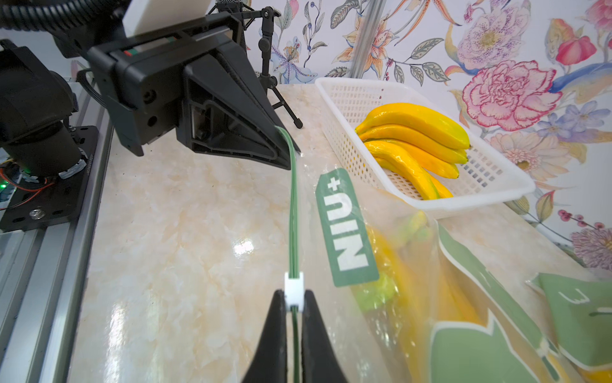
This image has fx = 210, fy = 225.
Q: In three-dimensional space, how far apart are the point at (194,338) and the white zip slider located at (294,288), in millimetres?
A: 201 mm
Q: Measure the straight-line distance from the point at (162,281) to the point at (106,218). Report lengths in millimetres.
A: 125 mm
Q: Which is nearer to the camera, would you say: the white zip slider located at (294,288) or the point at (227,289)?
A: The white zip slider located at (294,288)
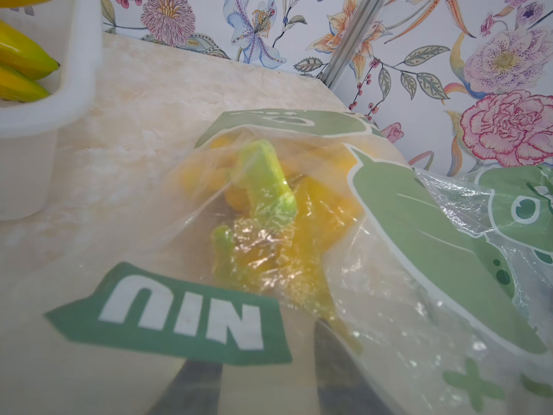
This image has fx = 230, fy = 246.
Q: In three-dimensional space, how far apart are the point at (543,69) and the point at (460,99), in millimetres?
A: 117 mm
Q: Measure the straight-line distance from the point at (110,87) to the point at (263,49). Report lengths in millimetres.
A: 380 mm
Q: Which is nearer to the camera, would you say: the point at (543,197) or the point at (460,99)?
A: The point at (543,197)
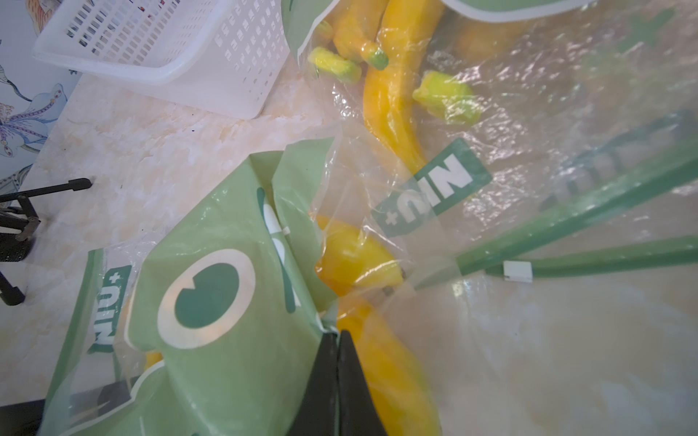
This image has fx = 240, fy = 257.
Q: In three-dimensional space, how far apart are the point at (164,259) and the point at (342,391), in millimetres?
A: 114 mm
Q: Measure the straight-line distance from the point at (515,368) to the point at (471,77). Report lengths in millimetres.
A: 155 mm
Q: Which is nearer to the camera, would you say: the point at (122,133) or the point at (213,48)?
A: The point at (213,48)
